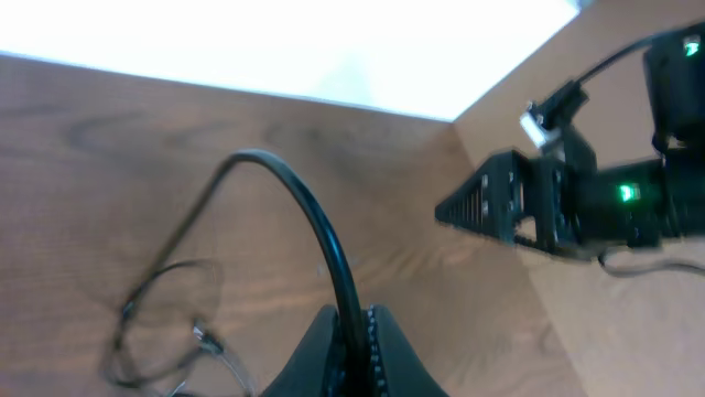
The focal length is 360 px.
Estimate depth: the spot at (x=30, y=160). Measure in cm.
roughly 35.9 centimeters
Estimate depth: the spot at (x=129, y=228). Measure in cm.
roughly 38.3 centimeters
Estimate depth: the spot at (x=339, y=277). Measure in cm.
roughly 9.1 centimeters
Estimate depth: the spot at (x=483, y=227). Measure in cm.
roughly 26.1 centimeters
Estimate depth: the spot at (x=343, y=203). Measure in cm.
roughly 58.6 centimeters
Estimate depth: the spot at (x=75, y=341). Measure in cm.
roughly 31.6 centimeters
